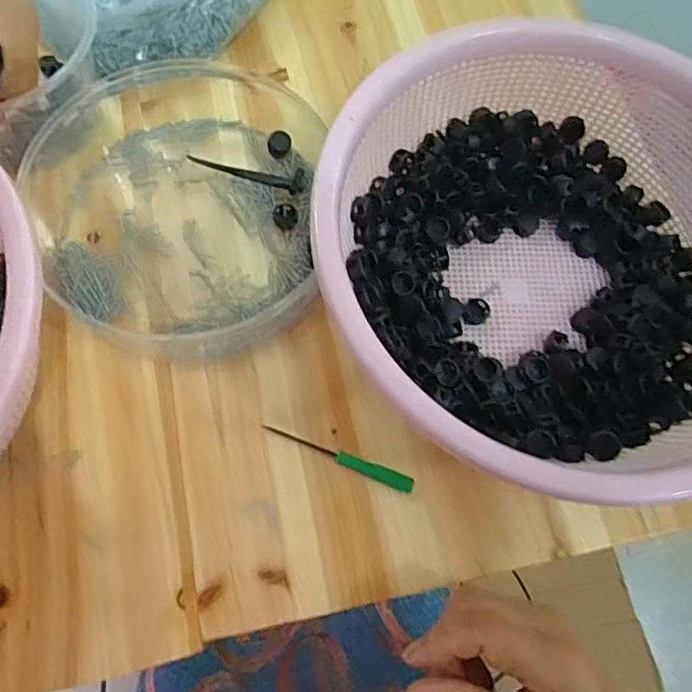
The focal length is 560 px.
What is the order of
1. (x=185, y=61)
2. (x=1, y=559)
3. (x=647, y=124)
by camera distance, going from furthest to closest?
1. (x=185, y=61)
2. (x=647, y=124)
3. (x=1, y=559)

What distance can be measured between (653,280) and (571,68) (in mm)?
150

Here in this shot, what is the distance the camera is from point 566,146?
38.8 cm

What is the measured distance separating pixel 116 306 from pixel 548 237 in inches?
11.92

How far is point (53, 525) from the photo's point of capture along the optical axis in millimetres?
325

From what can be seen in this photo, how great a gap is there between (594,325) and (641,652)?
0.935m

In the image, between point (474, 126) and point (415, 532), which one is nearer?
point (415, 532)

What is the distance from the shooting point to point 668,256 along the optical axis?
0.374 meters

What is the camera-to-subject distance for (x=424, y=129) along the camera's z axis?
37.9 cm

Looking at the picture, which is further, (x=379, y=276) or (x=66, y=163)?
(x=66, y=163)

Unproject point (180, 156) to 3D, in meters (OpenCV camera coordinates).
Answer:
(-0.122, -0.141, 0.400)

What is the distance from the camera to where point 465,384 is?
334 millimetres

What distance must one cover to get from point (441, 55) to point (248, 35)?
8.06 inches

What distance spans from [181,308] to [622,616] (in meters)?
1.049

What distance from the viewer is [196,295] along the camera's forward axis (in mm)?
368

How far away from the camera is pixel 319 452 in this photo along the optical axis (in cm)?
34.7

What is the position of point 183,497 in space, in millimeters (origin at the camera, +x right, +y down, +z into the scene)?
(-97, 89, 334)

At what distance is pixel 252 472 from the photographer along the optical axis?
1.117ft

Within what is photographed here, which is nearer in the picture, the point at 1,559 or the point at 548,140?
the point at 1,559

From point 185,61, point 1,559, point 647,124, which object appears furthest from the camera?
point 185,61

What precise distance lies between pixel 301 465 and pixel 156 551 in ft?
0.314

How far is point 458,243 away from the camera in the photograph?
0.390 meters

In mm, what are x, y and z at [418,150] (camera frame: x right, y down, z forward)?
(49, -135, 376)
